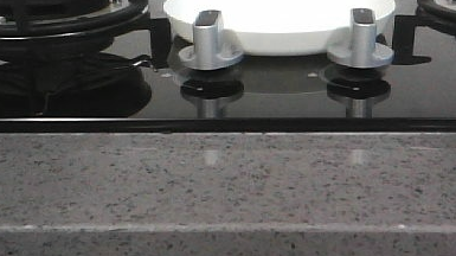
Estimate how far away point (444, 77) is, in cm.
83.3
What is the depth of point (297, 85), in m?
0.400
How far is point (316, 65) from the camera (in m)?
0.401
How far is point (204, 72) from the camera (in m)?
0.363
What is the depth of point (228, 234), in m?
0.234
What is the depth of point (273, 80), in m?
0.399
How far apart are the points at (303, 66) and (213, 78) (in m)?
0.070
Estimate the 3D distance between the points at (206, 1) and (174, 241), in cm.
32.9
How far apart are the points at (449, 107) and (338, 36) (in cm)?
50.6
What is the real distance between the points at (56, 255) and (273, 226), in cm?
9.0
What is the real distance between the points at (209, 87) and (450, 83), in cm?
56.2
